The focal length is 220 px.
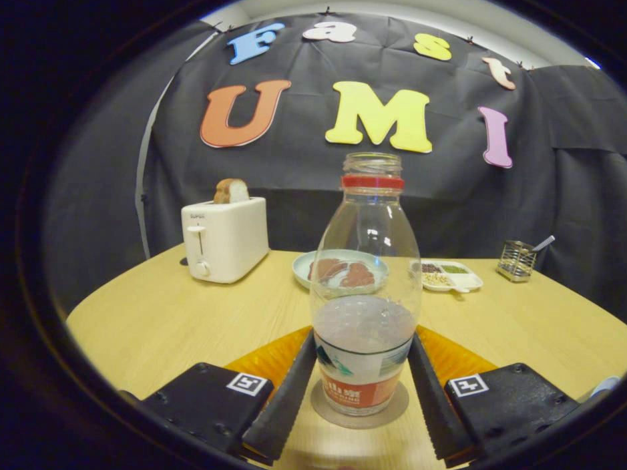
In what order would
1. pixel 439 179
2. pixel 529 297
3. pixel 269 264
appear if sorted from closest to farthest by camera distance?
pixel 529 297
pixel 269 264
pixel 439 179

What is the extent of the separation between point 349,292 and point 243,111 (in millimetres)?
760

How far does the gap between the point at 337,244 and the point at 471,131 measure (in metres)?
0.828

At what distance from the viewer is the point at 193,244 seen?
0.369 meters

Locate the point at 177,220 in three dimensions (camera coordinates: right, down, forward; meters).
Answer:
(-0.498, -0.064, 0.681)

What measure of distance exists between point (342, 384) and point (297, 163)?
61.2cm

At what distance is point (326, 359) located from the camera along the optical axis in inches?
4.17

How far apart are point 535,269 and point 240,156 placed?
4.428 feet

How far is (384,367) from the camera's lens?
0.304 feet

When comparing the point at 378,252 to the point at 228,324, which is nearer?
the point at 378,252

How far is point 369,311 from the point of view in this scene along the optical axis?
91mm

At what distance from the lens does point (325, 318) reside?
10.2 centimetres

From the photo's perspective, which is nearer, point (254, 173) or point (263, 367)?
point (263, 367)

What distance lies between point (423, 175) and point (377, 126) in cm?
23.1

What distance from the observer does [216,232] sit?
360 millimetres

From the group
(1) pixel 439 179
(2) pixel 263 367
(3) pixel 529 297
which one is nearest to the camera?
(2) pixel 263 367

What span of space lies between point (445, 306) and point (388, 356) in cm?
28.8

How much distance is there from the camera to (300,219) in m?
0.631

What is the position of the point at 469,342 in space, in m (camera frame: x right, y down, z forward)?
(0.201, 0.169, 0.204)

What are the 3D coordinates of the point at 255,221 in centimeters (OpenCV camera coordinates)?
(-12.9, -3.3, 47.1)

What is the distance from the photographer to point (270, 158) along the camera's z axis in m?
0.611

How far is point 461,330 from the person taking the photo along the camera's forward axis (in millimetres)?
234
